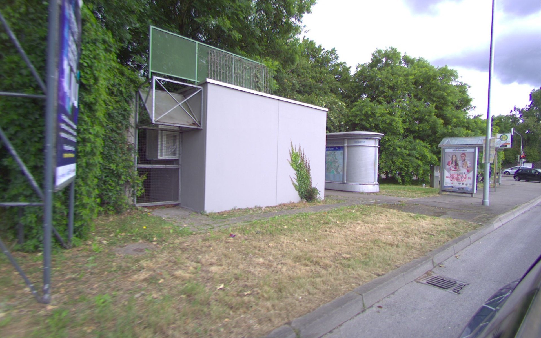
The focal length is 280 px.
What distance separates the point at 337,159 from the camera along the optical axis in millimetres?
14534

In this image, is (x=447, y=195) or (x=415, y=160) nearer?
(x=447, y=195)

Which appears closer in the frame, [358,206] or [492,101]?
[358,206]

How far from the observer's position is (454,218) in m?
7.00

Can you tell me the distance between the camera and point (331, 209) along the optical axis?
8081 mm

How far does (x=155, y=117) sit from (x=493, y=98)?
11.0 m

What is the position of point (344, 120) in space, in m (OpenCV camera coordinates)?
(5.70, -3.17, 20.56)

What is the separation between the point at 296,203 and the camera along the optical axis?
9.31 meters

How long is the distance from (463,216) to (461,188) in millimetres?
6444

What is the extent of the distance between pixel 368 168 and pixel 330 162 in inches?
79.0

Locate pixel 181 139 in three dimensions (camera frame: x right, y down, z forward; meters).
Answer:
(-2.56, -0.75, 8.43)

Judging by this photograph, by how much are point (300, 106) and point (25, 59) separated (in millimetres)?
7937

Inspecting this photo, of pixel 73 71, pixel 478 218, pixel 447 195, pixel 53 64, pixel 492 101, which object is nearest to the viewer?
pixel 53 64

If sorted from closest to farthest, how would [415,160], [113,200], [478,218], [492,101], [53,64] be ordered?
1. [53,64]
2. [113,200]
3. [478,218]
4. [492,101]
5. [415,160]

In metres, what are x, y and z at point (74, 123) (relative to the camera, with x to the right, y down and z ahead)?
(-2.66, -0.56, 3.87)

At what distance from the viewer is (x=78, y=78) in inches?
165

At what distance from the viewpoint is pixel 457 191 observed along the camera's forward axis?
13.8 meters

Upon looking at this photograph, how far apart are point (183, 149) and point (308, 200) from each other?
4570 millimetres

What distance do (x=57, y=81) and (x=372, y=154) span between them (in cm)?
1303

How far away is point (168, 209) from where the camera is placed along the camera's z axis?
780 centimetres

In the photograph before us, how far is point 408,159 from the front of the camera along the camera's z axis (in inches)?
725

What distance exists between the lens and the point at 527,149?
163 feet

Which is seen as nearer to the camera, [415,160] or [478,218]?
[478,218]
